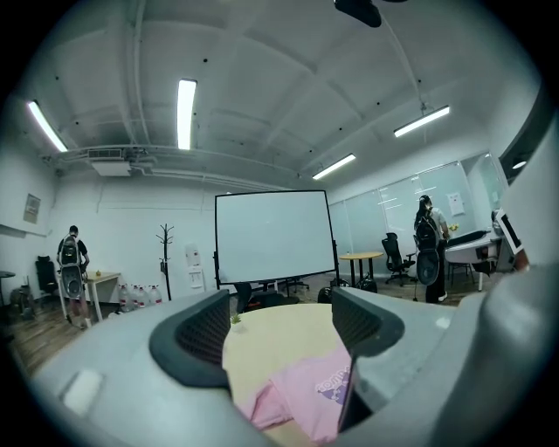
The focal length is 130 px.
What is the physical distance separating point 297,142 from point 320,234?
286.4 centimetres

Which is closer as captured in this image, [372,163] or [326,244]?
[326,244]

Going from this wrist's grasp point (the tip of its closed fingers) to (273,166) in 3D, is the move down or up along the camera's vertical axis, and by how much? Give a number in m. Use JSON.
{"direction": "up", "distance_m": 1.420}

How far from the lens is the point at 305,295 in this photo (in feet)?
8.687

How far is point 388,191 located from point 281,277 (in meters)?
3.438

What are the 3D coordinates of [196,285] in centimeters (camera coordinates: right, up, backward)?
(-172.9, -120.6, -227.9)

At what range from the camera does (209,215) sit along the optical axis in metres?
2.889

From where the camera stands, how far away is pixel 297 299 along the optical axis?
242.3 centimetres

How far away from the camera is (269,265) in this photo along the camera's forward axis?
1226mm

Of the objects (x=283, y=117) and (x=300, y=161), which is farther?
(x=300, y=161)

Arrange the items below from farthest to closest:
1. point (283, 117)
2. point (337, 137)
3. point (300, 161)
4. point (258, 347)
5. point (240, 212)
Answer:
1. point (300, 161)
2. point (337, 137)
3. point (283, 117)
4. point (240, 212)
5. point (258, 347)

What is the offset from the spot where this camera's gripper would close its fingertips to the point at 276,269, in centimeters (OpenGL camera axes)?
(-5.4, -36.5, -112.0)

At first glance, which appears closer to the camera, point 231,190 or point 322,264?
point 322,264

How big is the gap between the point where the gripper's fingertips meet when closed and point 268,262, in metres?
1.166

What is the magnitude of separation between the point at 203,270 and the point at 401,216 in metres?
4.722

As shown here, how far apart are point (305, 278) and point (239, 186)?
332.6cm

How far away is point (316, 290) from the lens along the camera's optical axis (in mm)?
2877

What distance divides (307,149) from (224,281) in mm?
3733

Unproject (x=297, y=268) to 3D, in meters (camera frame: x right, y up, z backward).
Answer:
(0.159, -0.420, -1.256)

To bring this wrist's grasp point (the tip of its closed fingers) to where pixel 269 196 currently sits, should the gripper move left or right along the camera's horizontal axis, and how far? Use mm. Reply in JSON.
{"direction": "left", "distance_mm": 128}

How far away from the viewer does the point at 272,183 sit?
392.4cm

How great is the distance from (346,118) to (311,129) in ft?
2.782

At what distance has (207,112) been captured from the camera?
183.7cm

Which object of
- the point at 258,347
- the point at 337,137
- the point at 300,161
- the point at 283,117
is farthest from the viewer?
the point at 300,161

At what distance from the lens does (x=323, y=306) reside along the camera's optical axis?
0.733 meters

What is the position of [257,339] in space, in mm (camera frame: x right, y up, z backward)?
(-105, -498, -468)

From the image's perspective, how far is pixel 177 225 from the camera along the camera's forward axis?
243.9 centimetres
